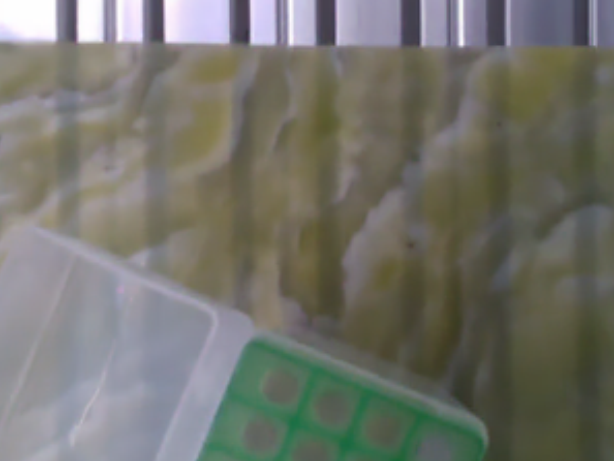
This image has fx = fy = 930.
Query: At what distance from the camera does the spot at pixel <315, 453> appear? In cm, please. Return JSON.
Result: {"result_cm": 29.0}
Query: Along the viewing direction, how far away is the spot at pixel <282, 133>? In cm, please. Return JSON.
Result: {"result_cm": 43.1}
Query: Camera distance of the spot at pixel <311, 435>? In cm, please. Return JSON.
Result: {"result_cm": 29.0}
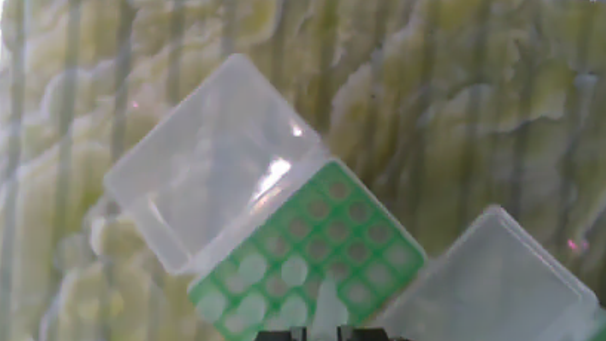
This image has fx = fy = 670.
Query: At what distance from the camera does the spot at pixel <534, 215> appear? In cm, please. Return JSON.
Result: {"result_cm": 52.6}
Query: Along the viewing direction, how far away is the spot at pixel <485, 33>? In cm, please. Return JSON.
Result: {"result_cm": 51.4}
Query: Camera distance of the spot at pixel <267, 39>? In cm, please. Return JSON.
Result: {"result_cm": 52.0}
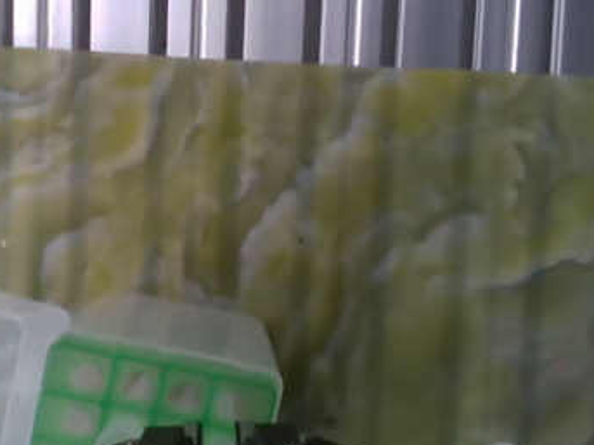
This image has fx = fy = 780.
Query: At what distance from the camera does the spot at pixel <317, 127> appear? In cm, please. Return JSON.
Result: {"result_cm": 40.6}
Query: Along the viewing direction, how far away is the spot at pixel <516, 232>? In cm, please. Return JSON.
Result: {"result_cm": 41.6}
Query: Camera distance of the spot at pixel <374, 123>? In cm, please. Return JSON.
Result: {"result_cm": 40.8}
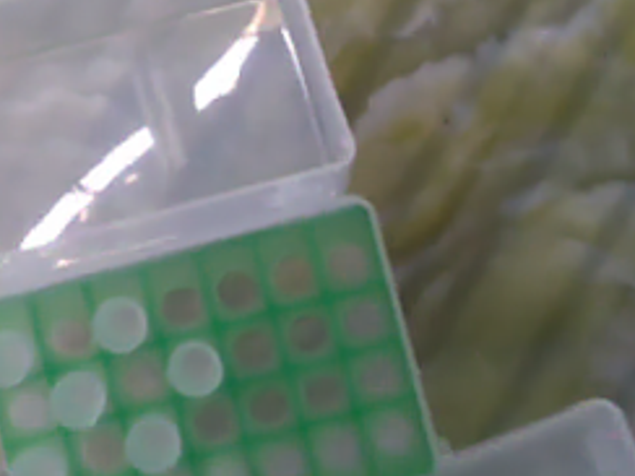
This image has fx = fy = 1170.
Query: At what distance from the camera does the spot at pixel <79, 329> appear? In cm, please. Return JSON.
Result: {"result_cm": 33.0}
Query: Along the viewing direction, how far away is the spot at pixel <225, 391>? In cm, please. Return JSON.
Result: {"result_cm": 33.6}
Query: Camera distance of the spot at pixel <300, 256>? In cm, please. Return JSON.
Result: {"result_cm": 33.9}
